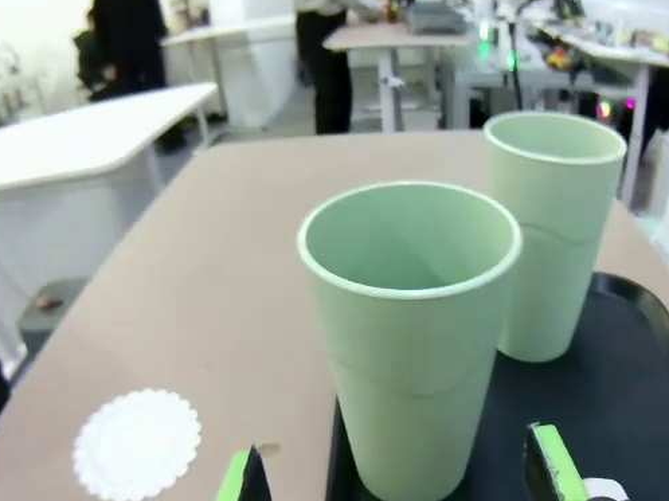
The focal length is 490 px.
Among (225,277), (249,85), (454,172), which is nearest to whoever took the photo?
(225,277)

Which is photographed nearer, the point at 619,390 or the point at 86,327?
the point at 619,390

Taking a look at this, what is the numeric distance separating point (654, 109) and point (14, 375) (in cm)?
325.0

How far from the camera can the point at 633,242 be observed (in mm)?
441

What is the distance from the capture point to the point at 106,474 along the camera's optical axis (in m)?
0.280

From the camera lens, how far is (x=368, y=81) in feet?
10.989

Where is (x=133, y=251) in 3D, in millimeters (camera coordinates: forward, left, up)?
(531, 230, 0)

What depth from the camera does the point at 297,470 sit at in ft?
0.912

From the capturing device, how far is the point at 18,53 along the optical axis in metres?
4.136

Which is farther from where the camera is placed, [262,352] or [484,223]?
[262,352]

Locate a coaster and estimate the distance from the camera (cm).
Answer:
(136, 443), 30.2 cm

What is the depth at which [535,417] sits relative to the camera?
0.941 feet

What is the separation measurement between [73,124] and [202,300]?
42.26 inches

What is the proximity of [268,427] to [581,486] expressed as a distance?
24.5cm

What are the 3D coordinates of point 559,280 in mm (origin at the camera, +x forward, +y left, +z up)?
(280, -138, -17)

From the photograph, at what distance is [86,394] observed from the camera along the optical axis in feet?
1.133

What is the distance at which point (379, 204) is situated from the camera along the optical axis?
0.224 m

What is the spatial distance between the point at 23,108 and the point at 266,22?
3183mm
